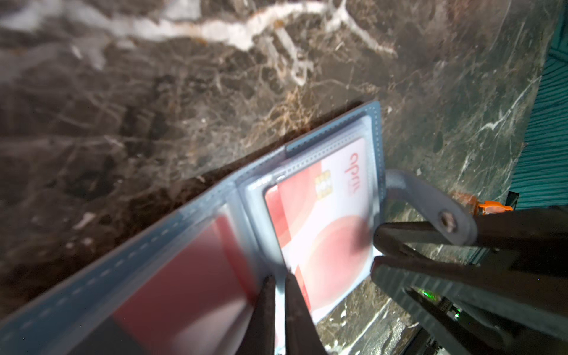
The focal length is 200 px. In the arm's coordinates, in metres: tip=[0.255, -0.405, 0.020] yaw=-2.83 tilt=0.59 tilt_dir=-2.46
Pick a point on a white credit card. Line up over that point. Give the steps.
White credit card: at (322, 234)
Where the gripper would land: (270, 278)
Offset right in the picture ≈ 0.023 m
Offset up in the picture ≈ 0.021 m
Picture right, in the arm's axes = (cos(yaw), sin(yaw)) = (cos(-2.83), sin(-2.83)) = (-0.952, -0.307)
Picture up, in the arm's axes = (-sin(yaw), cos(yaw)) = (0.307, -0.952)
Move = offset right × picture right + offset up × picture up = 0.023 × (-0.952, -0.307) + 0.021 × (0.307, -0.952) = (-0.015, -0.027) m
Target = tip + move = (0.255, -0.405) + (-0.015, -0.027) = (0.240, -0.432) m
Distance to move = √((-0.015)² + (-0.027)²) = 0.031 m
Lined up to begin with (within 0.02 m)? 0.031 ≥ 0.02, so no
